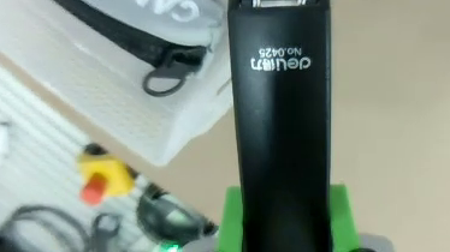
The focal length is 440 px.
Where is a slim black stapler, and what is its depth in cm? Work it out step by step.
Location: (279, 119)
Endpoints: (236, 138), (330, 137)
Apparent size = sqrt((330 - 236)^2 + (138 - 137)^2) = 94 px
Physical size ≈ 2.6 cm
Depth = focal length * physical size / apparent size = 440 * 2.6 / 94 = 12.2 cm
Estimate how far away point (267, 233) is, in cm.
12.8
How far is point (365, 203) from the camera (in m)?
0.558
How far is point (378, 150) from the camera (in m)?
0.514
